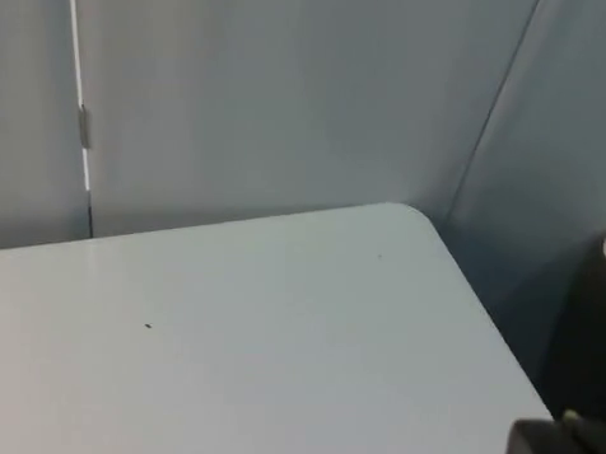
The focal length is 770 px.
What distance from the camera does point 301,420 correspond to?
0.646 m

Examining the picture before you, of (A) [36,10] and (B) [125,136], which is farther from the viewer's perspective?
(B) [125,136]

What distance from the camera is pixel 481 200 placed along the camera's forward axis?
2.963 ft

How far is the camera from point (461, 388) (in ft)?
2.285

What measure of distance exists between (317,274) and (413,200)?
170 millimetres

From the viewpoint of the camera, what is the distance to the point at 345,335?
71.8 centimetres

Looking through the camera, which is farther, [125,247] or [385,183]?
[385,183]

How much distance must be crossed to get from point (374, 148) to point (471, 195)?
15.8 centimetres

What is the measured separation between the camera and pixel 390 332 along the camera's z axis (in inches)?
28.71

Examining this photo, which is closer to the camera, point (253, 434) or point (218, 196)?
point (253, 434)

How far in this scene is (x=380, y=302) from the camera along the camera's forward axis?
0.754m

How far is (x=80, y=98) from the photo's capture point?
65.4 centimetres

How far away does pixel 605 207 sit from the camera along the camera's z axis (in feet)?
3.193

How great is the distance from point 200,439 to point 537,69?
47.5 cm

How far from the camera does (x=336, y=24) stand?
67.3cm

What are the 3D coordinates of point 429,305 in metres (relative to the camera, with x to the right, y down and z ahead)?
(0.123, 0.077, 0.761)

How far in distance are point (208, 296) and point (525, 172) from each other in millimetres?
394

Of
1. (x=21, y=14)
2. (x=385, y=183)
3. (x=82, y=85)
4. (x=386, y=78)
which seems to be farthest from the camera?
(x=385, y=183)

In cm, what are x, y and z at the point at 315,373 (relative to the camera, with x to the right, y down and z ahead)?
(1.1, 13.0, 68.2)

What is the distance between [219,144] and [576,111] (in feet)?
1.236

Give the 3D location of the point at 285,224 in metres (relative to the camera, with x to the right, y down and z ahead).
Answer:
(-0.018, -0.003, 0.808)

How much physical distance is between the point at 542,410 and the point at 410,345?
0.127 meters

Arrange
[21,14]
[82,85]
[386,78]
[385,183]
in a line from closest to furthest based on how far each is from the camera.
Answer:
[21,14] < [82,85] < [386,78] < [385,183]
